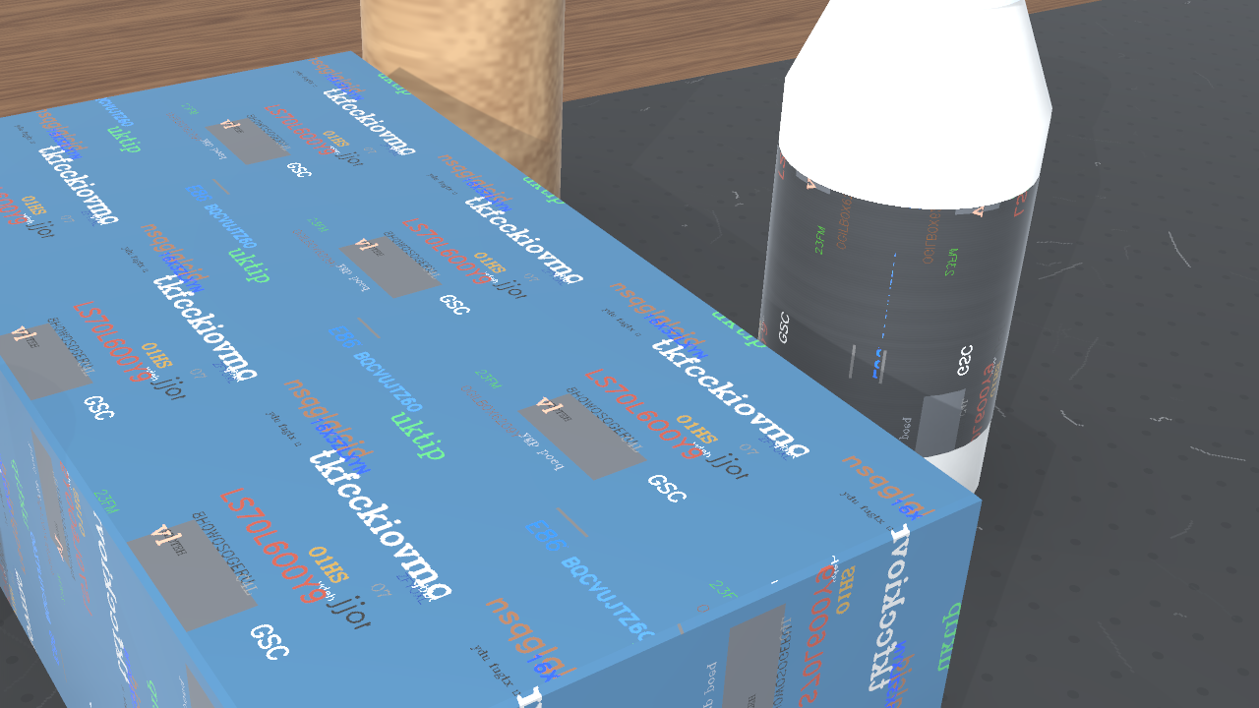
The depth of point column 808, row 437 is 8.0 in.
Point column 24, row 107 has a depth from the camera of 98.8 in.
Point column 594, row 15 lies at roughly 117.4 in from the camera.
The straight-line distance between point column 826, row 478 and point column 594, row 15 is 112.7 in.
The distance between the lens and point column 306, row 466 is 7.6 in.
